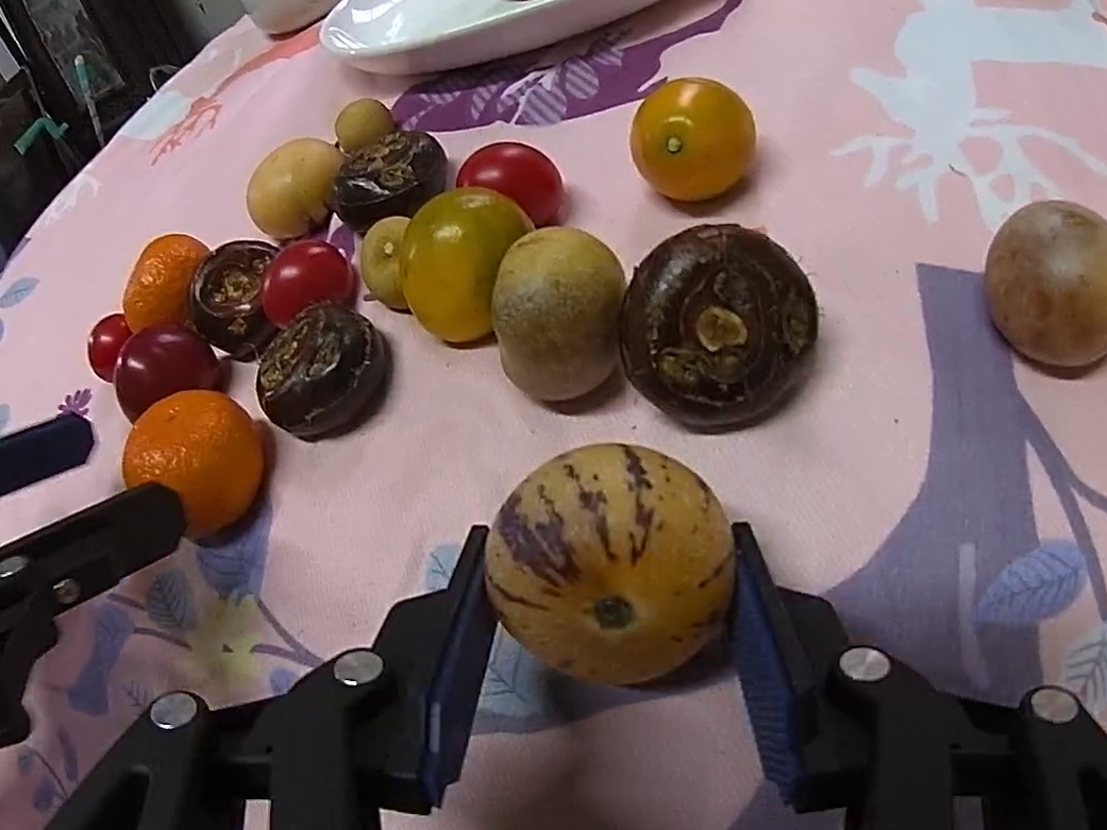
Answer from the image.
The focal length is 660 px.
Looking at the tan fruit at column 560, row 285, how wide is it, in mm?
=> 28 mm
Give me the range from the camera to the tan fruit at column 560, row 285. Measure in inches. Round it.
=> 5 in
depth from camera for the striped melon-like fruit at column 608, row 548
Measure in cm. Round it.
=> 9 cm
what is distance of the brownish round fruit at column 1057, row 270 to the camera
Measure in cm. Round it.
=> 12 cm
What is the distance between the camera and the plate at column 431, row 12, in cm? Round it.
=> 36 cm
